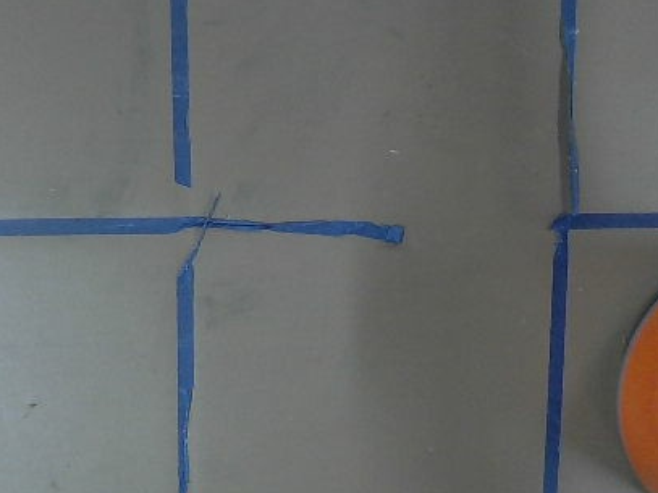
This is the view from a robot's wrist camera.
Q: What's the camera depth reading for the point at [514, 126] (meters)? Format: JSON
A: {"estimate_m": 0.474}
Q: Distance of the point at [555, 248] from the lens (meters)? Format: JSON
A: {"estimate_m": 0.484}
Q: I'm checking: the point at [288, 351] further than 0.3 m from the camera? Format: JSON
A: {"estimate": true}
